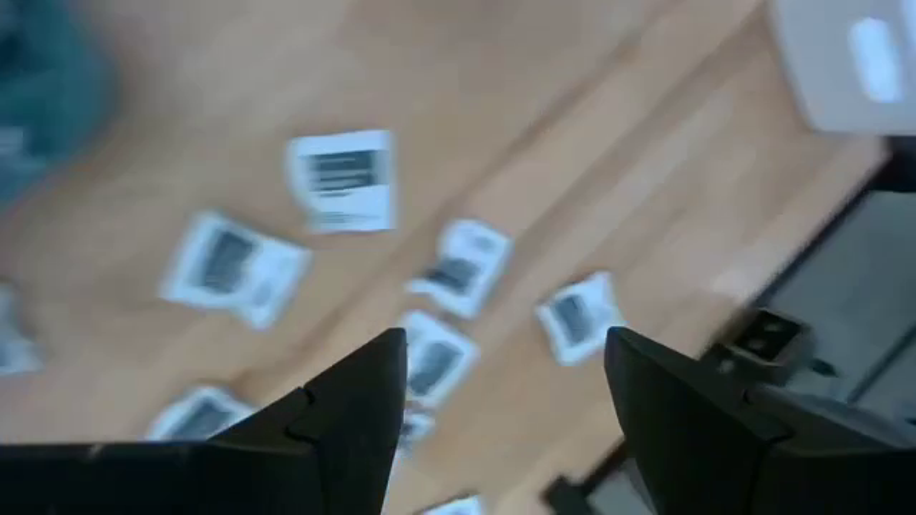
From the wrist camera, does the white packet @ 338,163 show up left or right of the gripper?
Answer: That's left.
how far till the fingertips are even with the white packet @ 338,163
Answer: That'd be 14.9 centimeters.
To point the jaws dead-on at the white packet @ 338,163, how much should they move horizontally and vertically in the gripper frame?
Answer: Move 7.6 centimeters left and 2.1 centimeters up.
